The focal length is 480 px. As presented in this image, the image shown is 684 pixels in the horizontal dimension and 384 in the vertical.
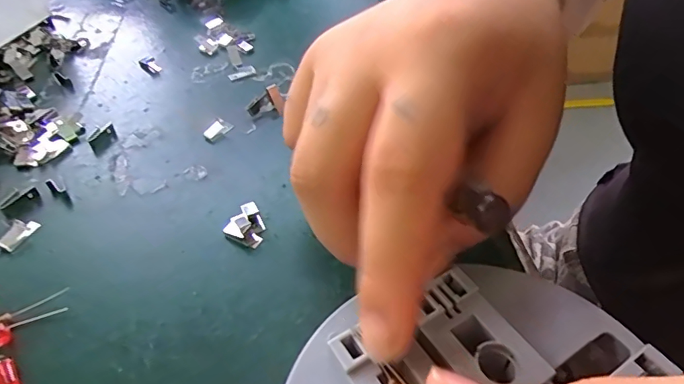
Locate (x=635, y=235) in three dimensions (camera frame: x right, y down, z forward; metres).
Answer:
(0.106, 0.016, 0.174)

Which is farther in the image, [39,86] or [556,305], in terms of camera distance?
[39,86]

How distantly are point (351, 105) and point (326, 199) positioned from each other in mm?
26

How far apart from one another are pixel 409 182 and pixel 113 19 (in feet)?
0.898

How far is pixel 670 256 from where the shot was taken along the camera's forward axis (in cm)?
16.5

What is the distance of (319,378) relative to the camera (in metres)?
0.127

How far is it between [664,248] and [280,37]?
22.0cm

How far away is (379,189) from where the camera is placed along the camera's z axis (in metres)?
0.115

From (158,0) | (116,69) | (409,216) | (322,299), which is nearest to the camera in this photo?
(409,216)

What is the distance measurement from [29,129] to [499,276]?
0.215 m

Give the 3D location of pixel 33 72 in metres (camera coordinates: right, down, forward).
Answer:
(-0.167, -0.065, 0.261)

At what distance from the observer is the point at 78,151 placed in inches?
8.45

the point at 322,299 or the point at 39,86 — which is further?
the point at 39,86

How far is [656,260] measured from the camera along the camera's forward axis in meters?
0.167

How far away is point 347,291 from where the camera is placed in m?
0.162

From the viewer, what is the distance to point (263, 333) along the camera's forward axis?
0.497ft

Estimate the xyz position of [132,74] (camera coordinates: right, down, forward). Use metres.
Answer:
(-0.113, -0.063, 0.258)

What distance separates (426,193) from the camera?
4.42 inches

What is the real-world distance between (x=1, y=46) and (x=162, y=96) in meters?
0.104

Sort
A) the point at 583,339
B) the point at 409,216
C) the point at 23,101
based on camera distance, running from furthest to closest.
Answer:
the point at 23,101 → the point at 583,339 → the point at 409,216

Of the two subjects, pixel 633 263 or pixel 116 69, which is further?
pixel 116 69

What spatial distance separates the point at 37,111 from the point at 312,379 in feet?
0.634

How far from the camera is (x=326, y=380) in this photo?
0.415 ft
